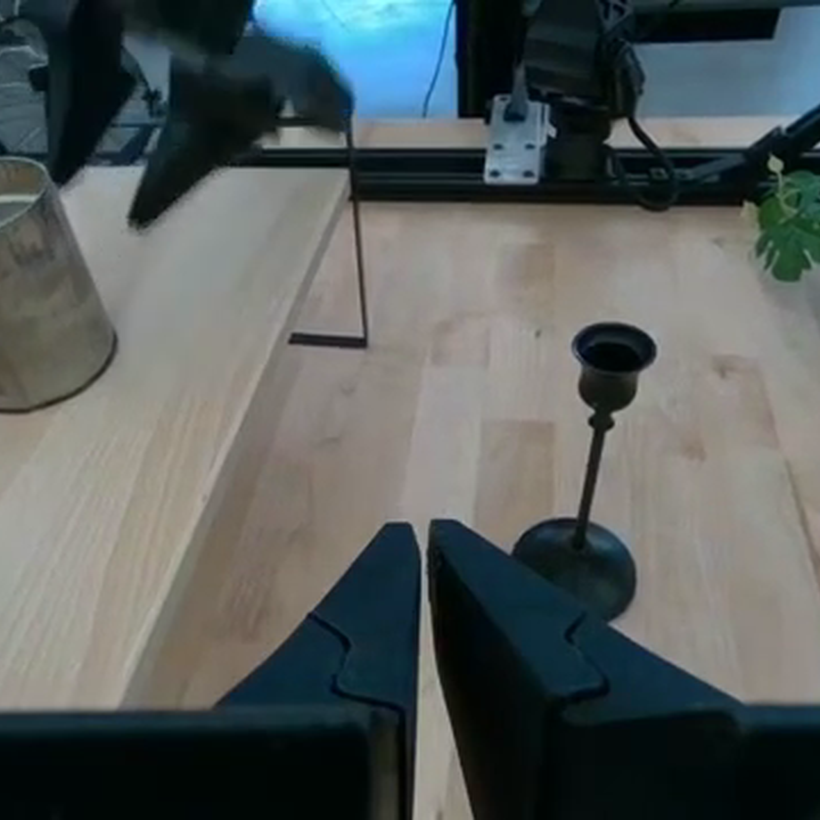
Prompt: quick check: the black candle stick holder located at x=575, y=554 left or right of the tool tip
Tell me briefly.
Response: My answer: right.

Prompt: Does pointing the jaws straight at the black candle stick holder require an upward or a downward shift in the gripper camera image? Tell me briefly.
Response: Down in the wrist-cam view.

Prompt: How far must you still advance to be level with the black candle stick holder? Tell me briefly.
Response: Approximately 262 millimeters.

